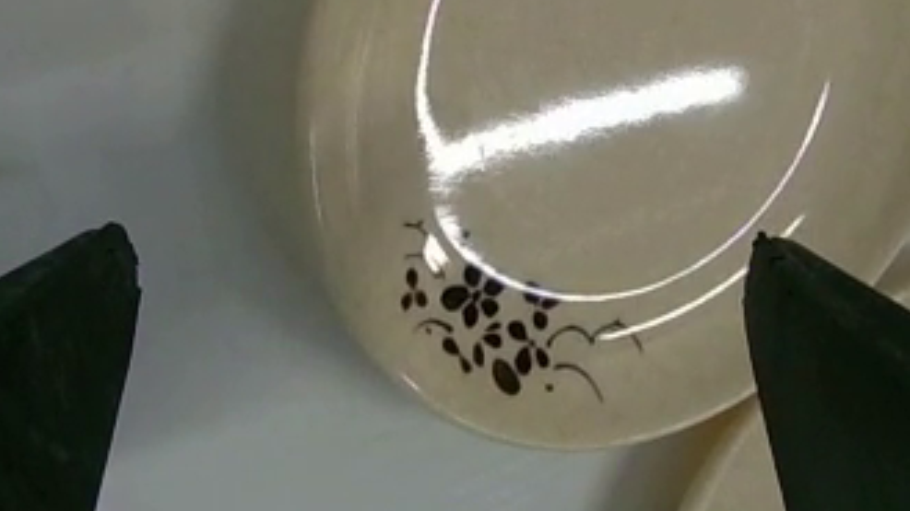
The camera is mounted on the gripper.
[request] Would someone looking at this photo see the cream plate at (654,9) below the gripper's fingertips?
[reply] No
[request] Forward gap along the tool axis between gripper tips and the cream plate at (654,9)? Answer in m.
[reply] 0.068 m
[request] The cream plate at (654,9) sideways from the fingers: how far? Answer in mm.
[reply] Right by 38 mm
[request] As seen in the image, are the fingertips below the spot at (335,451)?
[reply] No
